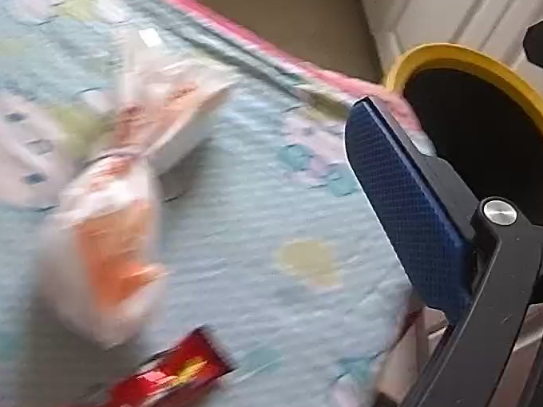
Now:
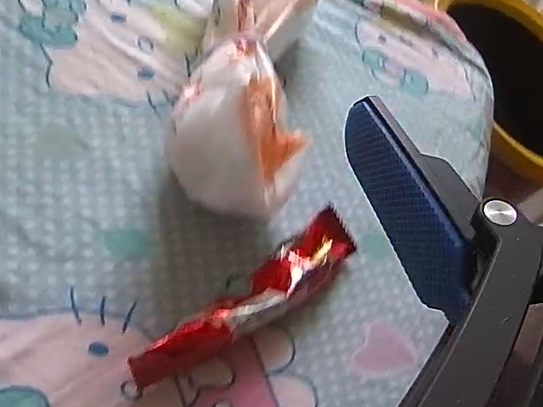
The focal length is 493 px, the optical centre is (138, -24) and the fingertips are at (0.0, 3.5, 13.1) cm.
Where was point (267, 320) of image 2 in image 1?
out of view
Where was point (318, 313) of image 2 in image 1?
out of view
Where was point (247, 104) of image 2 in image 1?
[89, 238]
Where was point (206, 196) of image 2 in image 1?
[67, 312]
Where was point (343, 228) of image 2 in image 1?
[219, 349]
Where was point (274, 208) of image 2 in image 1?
[129, 332]
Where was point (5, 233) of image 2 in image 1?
out of view
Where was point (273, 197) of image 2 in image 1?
[125, 324]
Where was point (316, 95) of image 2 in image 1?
[218, 199]
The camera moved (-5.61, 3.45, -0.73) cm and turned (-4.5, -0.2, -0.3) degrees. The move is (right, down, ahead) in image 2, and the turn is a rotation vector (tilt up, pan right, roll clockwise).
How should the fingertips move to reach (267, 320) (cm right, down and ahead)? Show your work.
In image 1: out of view, so can't triangulate
Depth ≈ 14.9 cm
Right of the camera ≈ 4.9 cm
Down from the camera ≈ 13.1 cm
Offset = (right, down, depth) − fingertips = (4.9, 13.1, 14.9) − (0.0, 3.5, 13.1) = (4.9, 9.6, 1.8) cm
Would closing now pinch that exact spot? no
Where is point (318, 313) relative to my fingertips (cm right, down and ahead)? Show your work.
In image 1: out of view, so can't triangulate
Depth ≈ 15.9 cm
Right of the camera ≈ 7.4 cm
Down from the camera ≈ 14.0 cm
Offset = (right, down, depth) − fingertips = (7.4, 14.0, 15.9) − (0.0, 3.5, 13.1) = (7.4, 10.5, 2.8) cm
Would closing now pinch that exact spot? no
